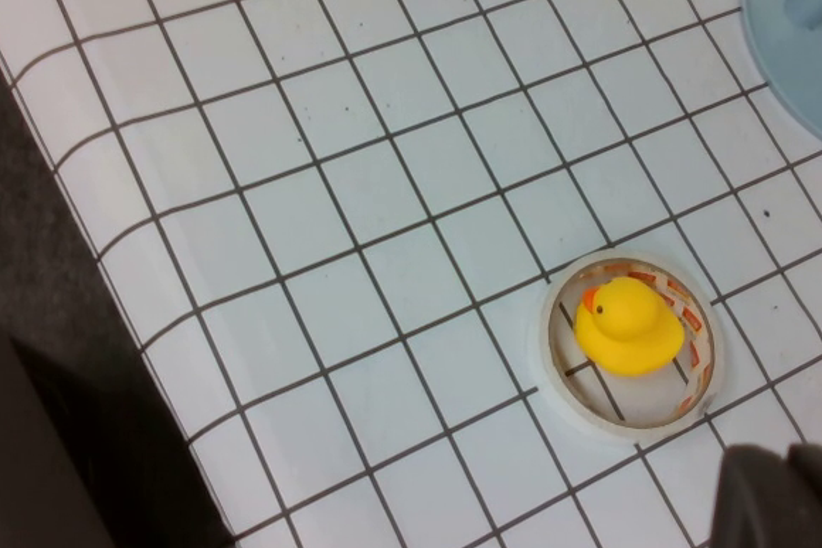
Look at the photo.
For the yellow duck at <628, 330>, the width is 4.4 centimeters.
